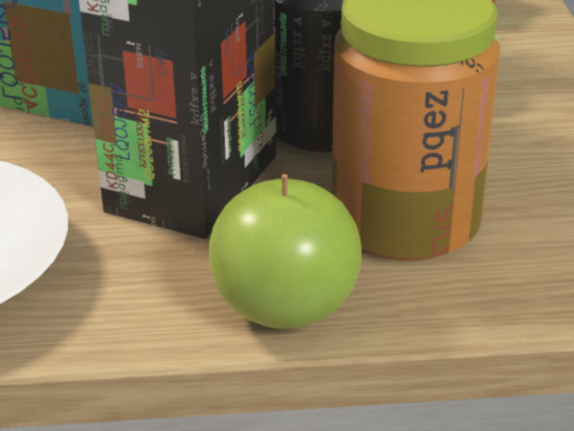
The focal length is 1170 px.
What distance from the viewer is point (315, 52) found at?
0.630 meters

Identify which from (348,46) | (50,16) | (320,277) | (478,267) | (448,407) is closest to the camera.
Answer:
(320,277)

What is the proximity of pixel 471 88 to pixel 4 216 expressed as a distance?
248 millimetres

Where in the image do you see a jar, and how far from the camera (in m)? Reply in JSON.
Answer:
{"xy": [413, 121], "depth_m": 0.534}

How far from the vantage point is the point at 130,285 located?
571mm

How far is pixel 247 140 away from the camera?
2.039ft

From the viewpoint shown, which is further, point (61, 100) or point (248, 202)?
point (61, 100)

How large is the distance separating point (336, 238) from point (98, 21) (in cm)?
15.6

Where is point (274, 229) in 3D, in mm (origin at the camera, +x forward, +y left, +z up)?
(507, 5, -6)

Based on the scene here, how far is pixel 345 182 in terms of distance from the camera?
1.886 feet

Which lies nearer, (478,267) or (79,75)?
(478,267)

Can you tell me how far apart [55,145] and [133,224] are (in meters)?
0.096

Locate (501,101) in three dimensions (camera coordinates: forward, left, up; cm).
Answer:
(71.8, -13.2, 7.0)

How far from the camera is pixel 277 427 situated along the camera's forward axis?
1360 millimetres

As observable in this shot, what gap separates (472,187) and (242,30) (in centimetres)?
13.7

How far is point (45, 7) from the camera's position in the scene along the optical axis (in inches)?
26.01

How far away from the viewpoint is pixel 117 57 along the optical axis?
56.1 cm

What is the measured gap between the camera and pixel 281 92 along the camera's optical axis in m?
0.654
